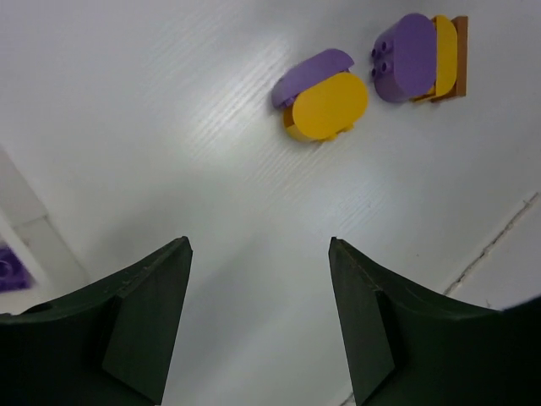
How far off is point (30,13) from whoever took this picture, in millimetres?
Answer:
around 227 mm
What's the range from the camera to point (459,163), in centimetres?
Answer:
around 31.1 cm
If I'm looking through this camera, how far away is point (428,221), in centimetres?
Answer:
around 31.1 cm
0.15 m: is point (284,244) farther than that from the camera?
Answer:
yep
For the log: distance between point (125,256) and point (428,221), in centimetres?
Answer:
around 26.8 cm
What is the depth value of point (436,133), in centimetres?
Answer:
around 30.3 cm
